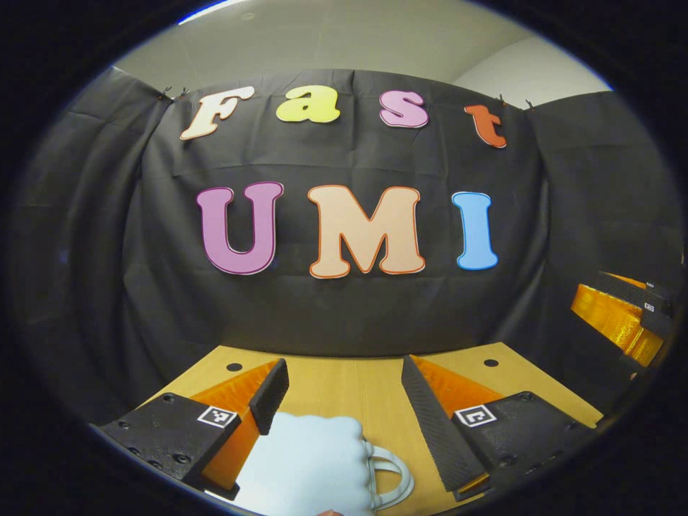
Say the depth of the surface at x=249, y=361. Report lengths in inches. It's 25 in away.
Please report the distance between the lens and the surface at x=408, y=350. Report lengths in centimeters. Depth: 70 cm.
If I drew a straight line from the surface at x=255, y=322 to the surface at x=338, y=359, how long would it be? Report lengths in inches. About 12 in apart.
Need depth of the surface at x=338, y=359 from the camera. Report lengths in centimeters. Close to 67 cm.
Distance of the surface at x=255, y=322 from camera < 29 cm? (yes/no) no
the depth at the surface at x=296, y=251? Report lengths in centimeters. The camera is 66 cm from the surface at x=296, y=251.
